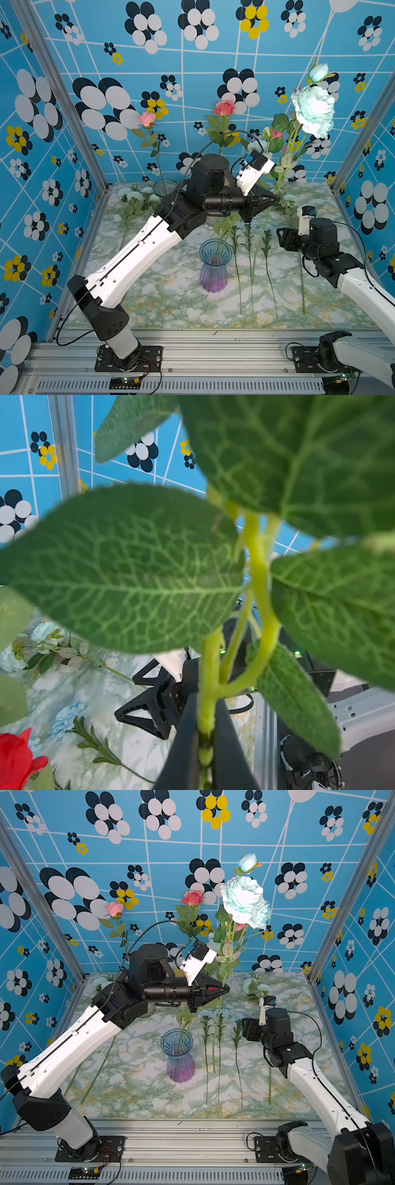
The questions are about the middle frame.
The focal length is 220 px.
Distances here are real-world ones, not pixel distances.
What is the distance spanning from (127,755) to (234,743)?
48.5cm

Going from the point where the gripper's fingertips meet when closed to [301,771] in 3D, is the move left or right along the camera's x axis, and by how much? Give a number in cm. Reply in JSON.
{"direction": "right", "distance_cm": 20.5}

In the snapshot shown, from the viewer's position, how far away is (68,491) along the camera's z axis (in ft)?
2.085

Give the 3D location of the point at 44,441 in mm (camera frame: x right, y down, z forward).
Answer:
(-368, -340, 519)

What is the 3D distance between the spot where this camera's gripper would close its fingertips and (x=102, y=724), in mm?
479

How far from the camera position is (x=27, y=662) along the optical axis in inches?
20.73

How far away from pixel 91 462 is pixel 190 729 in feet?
2.283

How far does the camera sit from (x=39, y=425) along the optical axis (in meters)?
0.494

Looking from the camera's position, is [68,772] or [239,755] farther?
[68,772]

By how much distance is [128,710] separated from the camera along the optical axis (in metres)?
0.310

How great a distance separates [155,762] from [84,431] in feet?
2.400

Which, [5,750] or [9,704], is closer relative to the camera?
[9,704]

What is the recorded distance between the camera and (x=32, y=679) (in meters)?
0.506

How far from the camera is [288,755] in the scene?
489 mm

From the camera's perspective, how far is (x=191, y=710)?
8.3cm

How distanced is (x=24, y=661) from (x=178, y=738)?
0.606 m

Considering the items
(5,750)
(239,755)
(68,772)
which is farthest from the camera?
(68,772)

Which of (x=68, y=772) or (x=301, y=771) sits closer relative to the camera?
(x=68, y=772)

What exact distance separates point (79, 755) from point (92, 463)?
0.638 metres

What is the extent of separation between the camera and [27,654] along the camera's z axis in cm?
53.8

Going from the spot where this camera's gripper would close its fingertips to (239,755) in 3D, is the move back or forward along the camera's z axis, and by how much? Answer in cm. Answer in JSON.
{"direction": "back", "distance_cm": 3.2}

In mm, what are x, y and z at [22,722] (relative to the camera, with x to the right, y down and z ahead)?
(-338, 235, 448)

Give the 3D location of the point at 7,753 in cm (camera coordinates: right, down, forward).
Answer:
(-14.5, 11.5, 17.9)

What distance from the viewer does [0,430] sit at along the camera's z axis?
430mm

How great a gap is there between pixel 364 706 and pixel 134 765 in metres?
0.421

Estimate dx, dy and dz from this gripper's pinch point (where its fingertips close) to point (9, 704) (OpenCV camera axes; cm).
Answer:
(-12.8, 2.5, 5.7)

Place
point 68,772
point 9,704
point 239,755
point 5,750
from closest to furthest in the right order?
point 239,755 → point 9,704 → point 5,750 → point 68,772
